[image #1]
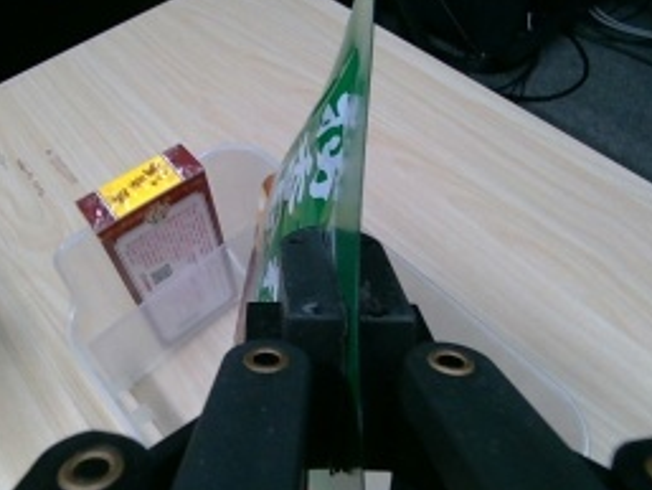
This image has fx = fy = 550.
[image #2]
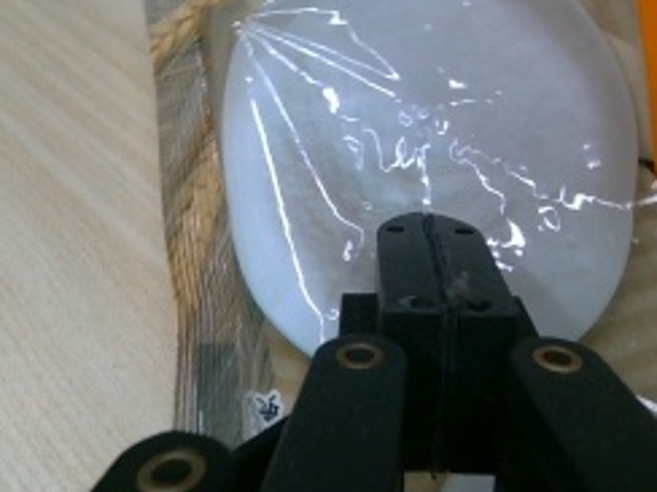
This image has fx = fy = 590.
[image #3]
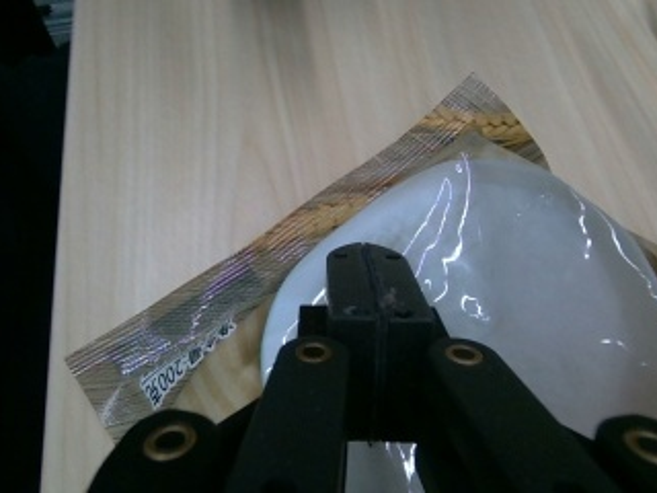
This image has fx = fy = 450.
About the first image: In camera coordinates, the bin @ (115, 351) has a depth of 0.29 m.
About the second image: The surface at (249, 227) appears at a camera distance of 0.13 m.
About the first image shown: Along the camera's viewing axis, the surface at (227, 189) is 0.33 m out.
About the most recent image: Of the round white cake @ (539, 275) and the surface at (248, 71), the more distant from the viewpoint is the surface at (248, 71).
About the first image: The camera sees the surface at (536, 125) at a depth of 0.45 m.
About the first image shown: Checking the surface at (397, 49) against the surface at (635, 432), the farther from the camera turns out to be the surface at (397, 49).
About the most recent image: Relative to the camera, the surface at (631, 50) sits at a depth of 0.17 m.
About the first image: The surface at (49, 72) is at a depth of 0.50 m.
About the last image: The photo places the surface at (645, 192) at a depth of 0.15 m.
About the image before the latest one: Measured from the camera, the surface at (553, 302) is 0.11 m away.
